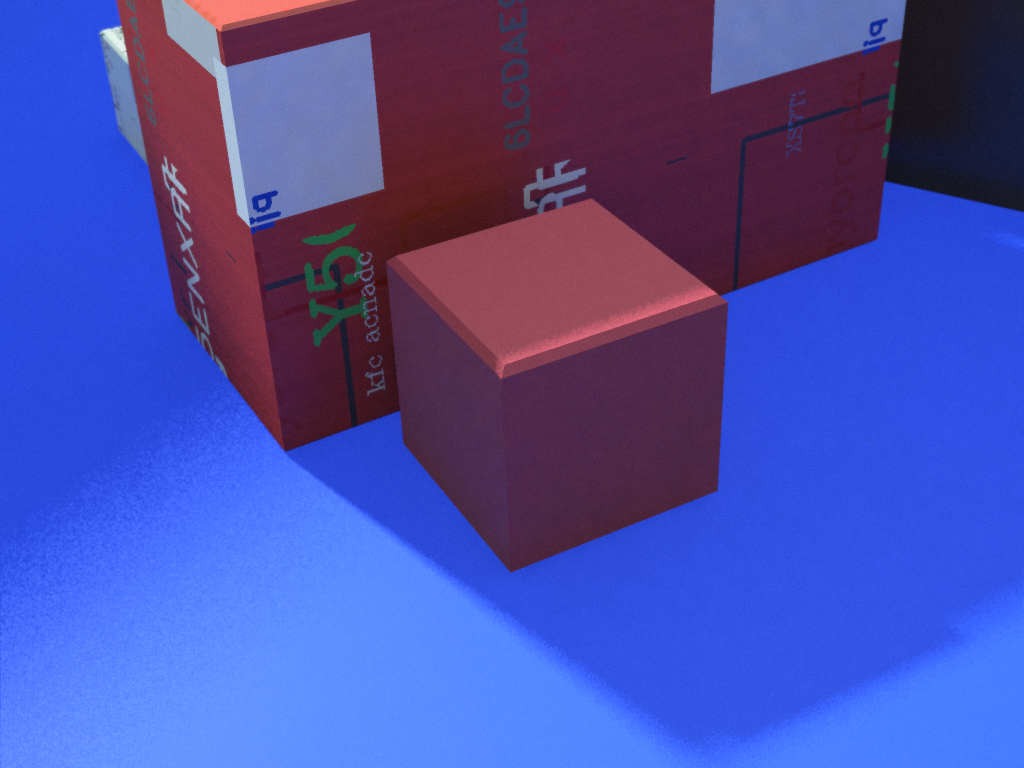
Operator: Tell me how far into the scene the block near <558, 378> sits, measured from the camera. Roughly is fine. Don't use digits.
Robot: twenty-five centimetres
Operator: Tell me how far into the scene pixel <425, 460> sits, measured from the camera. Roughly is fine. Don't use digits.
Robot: thirty centimetres
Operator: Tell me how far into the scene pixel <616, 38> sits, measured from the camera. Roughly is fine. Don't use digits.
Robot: thirty centimetres
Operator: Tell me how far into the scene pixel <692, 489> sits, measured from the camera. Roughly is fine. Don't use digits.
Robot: twenty-nine centimetres
